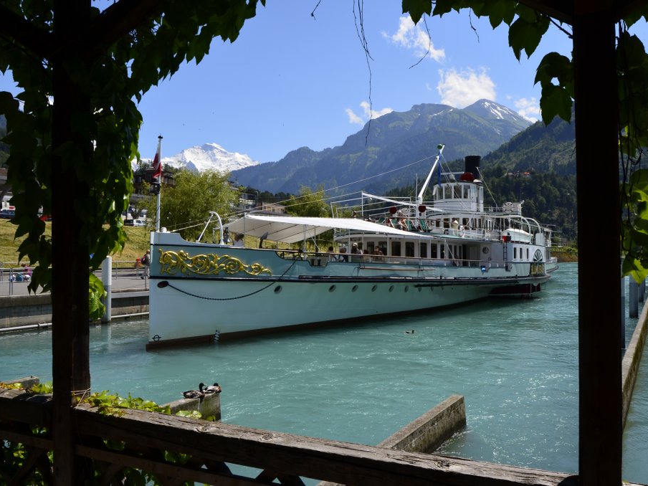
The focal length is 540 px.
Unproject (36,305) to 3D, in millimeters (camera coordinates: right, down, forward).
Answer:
(-8903, 1926, 16952)

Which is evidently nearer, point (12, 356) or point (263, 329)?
point (12, 356)

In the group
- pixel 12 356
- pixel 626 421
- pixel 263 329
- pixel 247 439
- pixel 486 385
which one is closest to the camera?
pixel 247 439

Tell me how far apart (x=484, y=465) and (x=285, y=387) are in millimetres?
8595

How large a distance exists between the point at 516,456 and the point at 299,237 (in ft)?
44.7

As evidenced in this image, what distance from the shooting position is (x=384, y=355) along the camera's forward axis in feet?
43.4

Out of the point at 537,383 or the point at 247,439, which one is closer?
the point at 247,439

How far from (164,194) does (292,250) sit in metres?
20.7

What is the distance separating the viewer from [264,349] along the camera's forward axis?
13894 mm

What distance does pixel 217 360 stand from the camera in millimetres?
12671

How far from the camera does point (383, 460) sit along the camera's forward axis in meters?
1.96

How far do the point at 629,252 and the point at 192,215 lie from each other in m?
33.0

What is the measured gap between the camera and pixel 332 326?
17591 millimetres

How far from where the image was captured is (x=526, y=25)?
6.23ft

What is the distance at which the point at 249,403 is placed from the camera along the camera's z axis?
9.05 metres

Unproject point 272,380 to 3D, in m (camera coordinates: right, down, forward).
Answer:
(-1.01, 2.71, 10.72)

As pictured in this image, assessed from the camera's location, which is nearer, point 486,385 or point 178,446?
point 178,446

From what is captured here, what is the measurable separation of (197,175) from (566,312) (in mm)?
23908

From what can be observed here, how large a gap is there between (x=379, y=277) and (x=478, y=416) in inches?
410

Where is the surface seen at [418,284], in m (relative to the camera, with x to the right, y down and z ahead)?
(3.58, 1.56, 20.41)

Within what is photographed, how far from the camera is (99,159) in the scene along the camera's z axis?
2487mm

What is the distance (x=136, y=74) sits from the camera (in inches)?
102

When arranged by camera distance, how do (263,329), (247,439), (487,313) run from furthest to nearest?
(487,313) → (263,329) → (247,439)
